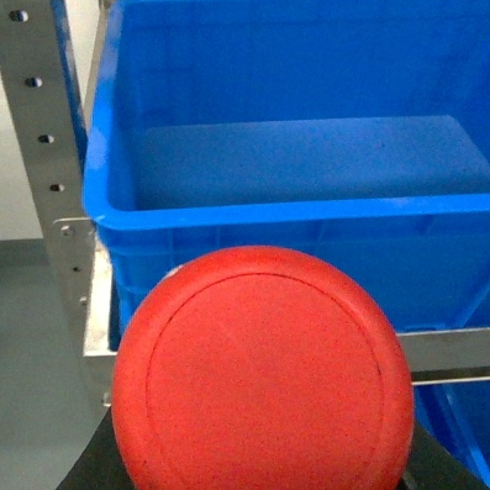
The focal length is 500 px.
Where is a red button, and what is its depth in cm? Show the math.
Position in the image: (262, 384)
Edge pixels: (112, 382), (411, 382)
Span in the image = 411 - 112 = 299 px
Physical span: about 3.8 cm
Depth = focal length * physical span / span in the image = 500 * 3.8 / 299 = 6.4 cm
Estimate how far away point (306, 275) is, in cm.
6.8
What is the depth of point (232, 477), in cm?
6.0
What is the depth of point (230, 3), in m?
0.490
